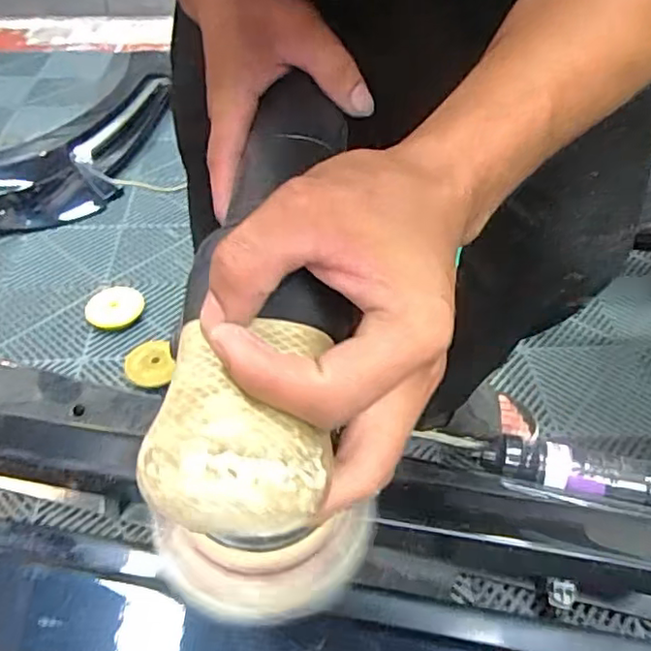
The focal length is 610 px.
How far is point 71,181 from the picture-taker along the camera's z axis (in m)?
1.358

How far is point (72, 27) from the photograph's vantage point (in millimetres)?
2039

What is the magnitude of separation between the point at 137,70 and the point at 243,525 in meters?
1.779

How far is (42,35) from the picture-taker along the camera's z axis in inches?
79.60

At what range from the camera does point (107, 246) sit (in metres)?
1.266

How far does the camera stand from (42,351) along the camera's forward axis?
1.063 meters

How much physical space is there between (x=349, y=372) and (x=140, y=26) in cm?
234.0

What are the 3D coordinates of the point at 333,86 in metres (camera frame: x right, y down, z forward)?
(0.005, -0.137, 0.350)

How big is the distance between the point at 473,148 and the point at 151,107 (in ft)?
4.927

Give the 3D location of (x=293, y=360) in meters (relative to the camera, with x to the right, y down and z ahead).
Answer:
(-0.010, 0.011, 0.190)

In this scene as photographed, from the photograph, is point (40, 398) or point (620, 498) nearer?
point (620, 498)

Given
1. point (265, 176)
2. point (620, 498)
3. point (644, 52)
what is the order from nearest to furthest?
point (644, 52) → point (265, 176) → point (620, 498)

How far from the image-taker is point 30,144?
155.8 cm

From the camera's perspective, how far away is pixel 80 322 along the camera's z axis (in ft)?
3.667

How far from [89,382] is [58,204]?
20.17 inches

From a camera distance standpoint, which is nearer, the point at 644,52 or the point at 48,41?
the point at 644,52

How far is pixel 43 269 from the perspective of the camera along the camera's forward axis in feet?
3.983

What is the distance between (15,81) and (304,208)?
1.934 m

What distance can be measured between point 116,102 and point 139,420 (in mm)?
1049

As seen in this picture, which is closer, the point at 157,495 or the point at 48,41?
the point at 157,495

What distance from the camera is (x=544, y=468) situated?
0.849 meters

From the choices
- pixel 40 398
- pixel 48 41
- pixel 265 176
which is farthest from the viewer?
pixel 48 41

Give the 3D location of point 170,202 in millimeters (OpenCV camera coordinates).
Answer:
(-361, -284, 1412)
